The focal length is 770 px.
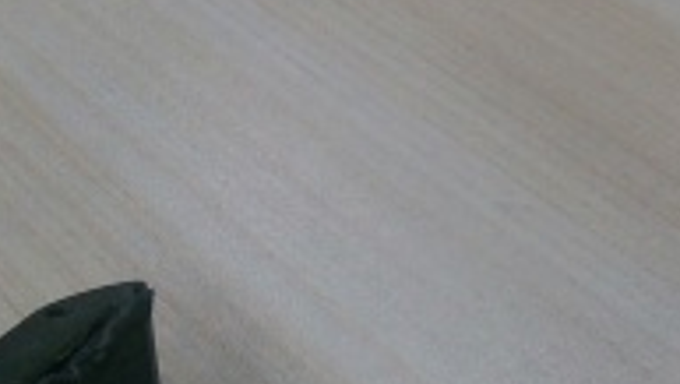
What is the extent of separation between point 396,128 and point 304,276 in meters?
0.03

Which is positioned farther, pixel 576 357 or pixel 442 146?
pixel 442 146

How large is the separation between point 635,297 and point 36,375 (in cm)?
7.7

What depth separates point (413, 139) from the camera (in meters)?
0.12

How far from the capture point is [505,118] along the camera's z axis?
124 mm

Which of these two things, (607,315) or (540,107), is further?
(540,107)

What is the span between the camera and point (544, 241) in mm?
111

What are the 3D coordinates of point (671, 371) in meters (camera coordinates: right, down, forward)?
(0.045, 0.024, 0.098)

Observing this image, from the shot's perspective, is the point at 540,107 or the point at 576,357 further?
the point at 540,107

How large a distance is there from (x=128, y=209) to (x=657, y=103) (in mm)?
86

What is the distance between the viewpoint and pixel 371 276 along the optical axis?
11.2cm

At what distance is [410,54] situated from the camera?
133 millimetres

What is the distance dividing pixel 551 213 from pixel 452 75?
1.20 inches

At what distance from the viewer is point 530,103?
125 millimetres

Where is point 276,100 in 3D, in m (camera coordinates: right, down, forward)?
(-0.010, -0.015, 0.131)

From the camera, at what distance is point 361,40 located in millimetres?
135

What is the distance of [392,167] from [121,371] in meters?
0.06

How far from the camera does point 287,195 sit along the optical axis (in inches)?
4.75

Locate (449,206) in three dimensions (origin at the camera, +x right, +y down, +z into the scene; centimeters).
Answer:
(1.7, 0.2, 11.6)

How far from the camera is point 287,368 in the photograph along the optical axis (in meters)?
0.11

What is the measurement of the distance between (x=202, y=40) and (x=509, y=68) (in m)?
0.05
